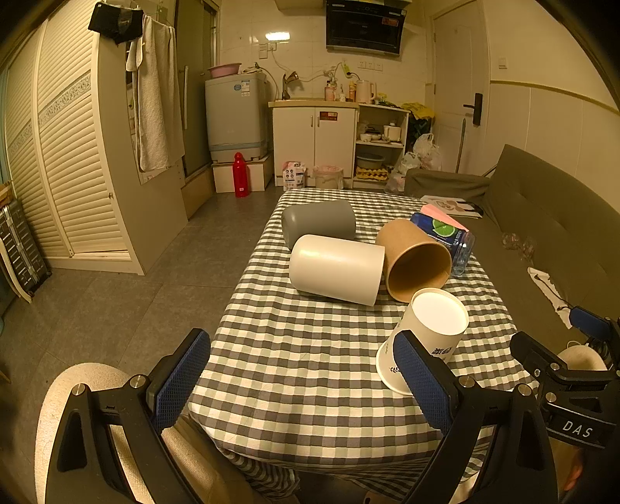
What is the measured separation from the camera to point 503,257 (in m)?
0.695

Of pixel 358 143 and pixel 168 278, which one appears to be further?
pixel 358 143

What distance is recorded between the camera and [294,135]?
181.2cm

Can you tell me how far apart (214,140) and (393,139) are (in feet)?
5.290

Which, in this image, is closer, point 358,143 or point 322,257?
point 322,257

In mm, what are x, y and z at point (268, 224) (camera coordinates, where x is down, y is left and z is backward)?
(-77, 59, -438)

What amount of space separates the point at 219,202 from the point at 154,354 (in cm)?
140.9

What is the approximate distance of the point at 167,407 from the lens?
62 mm

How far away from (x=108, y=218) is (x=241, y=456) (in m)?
1.251

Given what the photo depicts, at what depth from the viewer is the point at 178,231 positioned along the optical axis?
4.744ft

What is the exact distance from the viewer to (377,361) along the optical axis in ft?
0.690

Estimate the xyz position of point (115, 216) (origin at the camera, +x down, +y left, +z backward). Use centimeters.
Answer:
(-24.0, 90.6, -88.6)

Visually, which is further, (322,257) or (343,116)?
(343,116)

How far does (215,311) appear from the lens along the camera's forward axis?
36.36 inches

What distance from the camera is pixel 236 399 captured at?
0.590 ft

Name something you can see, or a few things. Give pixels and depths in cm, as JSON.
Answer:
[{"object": "brown paper cup", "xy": [416, 259], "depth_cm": 31.7}, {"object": "white cup", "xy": [337, 269], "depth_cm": 24.7}, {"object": "checked table", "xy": [310, 360], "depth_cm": 21.6}, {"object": "grey cup", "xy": [317, 222], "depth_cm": 33.1}]

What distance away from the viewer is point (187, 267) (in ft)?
3.793

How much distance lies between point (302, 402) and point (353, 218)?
0.850ft
